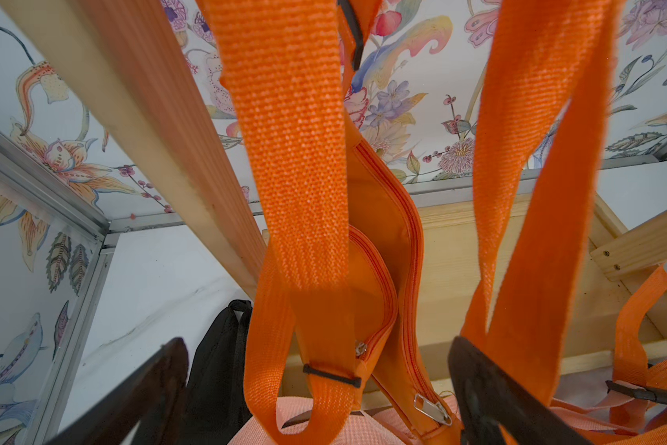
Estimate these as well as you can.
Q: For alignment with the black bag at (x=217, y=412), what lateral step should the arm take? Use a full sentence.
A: Centering the tool tip on the black bag at (x=217, y=412) calls for a sideways translation of 123 mm to the left.
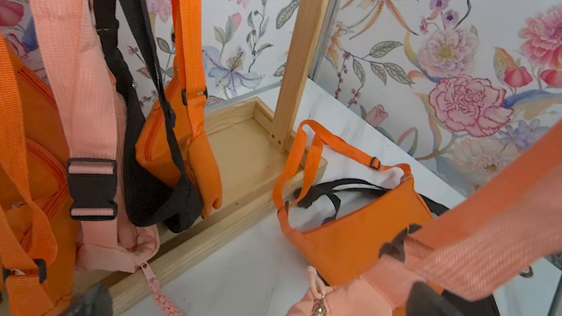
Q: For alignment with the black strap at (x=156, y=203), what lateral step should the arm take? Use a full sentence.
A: Centering the tool tip on the black strap at (x=156, y=203) calls for a sideways translation of 132 mm to the left.
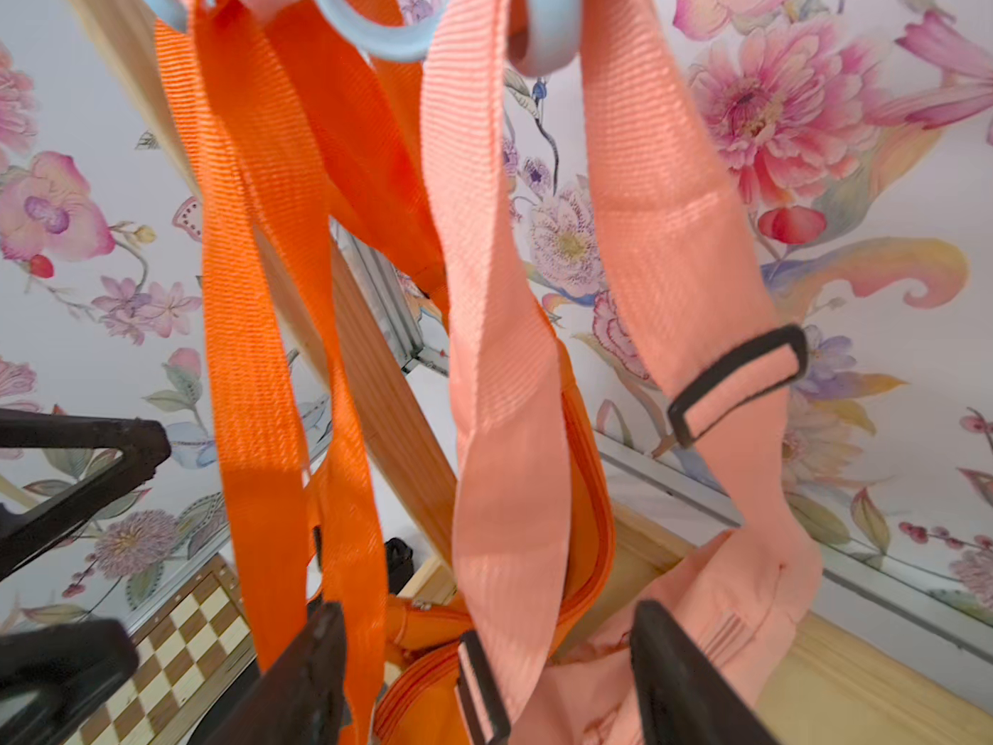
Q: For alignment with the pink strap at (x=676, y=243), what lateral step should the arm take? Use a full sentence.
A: Centering the tool tip on the pink strap at (x=676, y=243) calls for a sideways translation of 43 mm to the right.
